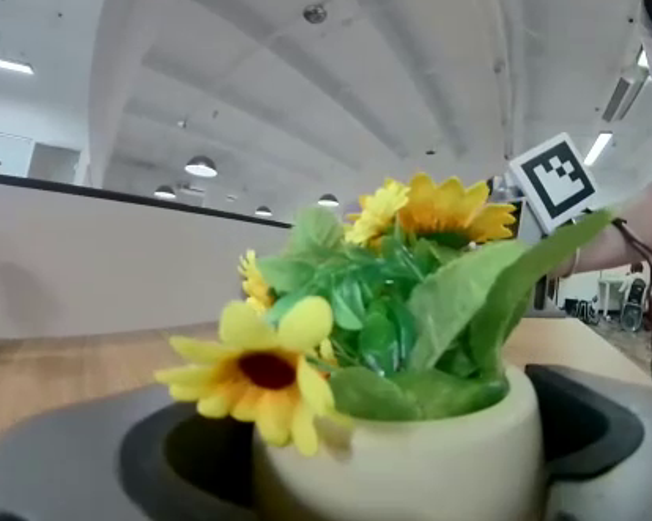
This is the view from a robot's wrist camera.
Find the distance between the spot at pixel column 350, row 134 and the camera.
About 4.46 m.

From this vantage point, how far off is the spot at pixel column 388, row 92?
About 3.12 m.

What depth would a depth sensor at the camera report for the spot at pixel column 608, row 166?
About 2.42 m.

How much distance lies between the spot at pixel column 608, row 166 and the spot at pixel column 240, row 66, point to point?
About 7.01 m.

